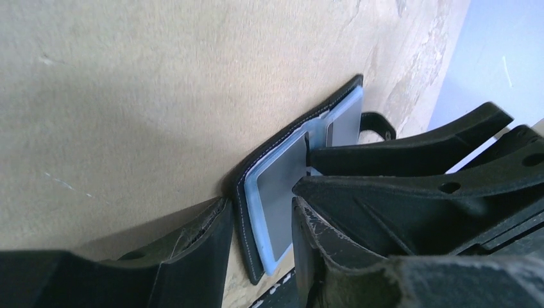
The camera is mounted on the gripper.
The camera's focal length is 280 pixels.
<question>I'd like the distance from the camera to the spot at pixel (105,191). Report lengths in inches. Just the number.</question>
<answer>3.9</answer>
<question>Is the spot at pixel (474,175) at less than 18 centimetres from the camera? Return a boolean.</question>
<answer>True</answer>
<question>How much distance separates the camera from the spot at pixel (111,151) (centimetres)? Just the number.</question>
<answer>9.6</answer>
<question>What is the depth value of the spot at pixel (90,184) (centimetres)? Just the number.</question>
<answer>9.4</answer>
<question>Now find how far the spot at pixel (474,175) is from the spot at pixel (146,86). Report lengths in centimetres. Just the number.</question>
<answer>14.6</answer>
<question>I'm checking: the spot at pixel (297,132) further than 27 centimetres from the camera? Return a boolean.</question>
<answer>False</answer>
